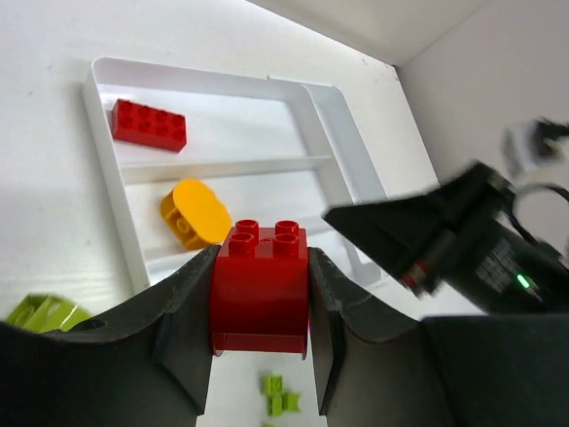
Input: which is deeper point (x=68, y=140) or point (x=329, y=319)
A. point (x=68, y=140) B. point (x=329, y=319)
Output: A
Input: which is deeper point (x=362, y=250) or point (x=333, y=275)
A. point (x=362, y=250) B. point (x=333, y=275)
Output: A
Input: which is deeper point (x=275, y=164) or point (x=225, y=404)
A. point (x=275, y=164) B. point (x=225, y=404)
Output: A
